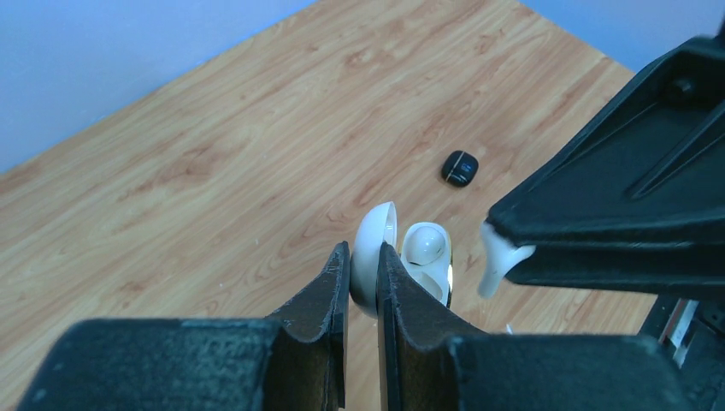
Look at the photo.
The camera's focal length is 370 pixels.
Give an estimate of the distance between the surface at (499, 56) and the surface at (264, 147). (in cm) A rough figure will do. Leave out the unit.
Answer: 44
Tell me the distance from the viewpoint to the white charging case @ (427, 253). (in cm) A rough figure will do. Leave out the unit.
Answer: 15
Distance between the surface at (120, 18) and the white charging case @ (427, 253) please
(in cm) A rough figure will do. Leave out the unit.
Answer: 51
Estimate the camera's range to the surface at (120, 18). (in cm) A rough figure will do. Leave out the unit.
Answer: 45
